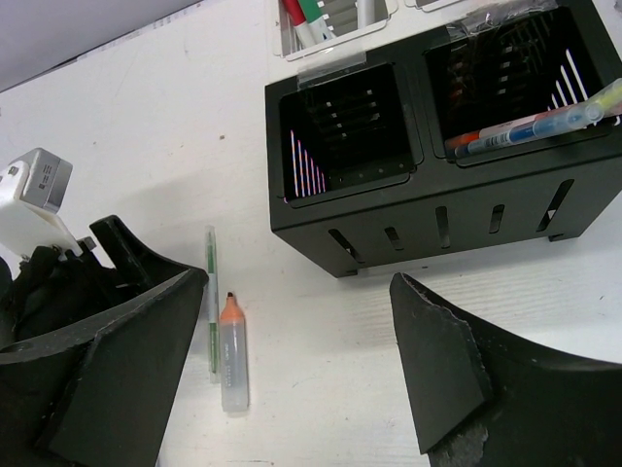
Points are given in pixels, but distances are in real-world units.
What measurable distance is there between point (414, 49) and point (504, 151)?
3.37 inches

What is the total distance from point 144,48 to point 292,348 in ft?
1.568

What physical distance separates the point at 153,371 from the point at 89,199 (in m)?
0.453

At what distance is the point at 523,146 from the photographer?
0.600 ft

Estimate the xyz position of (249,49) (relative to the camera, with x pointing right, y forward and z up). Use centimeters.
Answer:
(-7.6, 46.1, 23.1)

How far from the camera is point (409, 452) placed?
0.276 metres

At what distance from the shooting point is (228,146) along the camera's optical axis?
16.75 inches

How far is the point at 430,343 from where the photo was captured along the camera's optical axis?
0.103 meters

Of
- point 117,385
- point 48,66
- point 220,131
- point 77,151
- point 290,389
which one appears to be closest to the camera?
point 117,385

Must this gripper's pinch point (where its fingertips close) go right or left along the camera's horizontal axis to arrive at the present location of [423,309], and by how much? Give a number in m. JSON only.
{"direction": "right", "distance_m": 0.038}

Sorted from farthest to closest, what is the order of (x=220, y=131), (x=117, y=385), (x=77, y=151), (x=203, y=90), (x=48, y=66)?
(x=48, y=66)
(x=77, y=151)
(x=203, y=90)
(x=220, y=131)
(x=117, y=385)

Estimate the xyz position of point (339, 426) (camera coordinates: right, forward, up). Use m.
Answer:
(0.022, 0.298, -0.147)

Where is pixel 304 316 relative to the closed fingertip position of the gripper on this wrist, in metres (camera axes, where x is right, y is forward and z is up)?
(0.000, 0.186, -0.052)

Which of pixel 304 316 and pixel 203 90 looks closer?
pixel 304 316

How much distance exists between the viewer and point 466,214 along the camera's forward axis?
219mm

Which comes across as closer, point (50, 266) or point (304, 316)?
point (50, 266)

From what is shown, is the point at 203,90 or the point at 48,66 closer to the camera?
the point at 203,90

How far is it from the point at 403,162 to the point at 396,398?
0.619ft

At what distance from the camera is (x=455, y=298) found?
297 mm

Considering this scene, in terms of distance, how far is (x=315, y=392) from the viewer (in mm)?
312

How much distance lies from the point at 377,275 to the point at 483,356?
25.1 centimetres

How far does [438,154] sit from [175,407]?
31.9 centimetres

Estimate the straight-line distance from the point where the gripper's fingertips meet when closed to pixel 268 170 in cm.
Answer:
10.4

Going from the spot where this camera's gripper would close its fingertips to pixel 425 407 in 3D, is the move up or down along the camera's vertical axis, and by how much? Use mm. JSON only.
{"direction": "down", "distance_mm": 31}

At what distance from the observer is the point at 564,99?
0.226m

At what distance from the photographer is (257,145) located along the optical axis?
41.2 centimetres

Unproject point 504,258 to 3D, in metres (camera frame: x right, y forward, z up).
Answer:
(0.149, 0.292, -0.015)
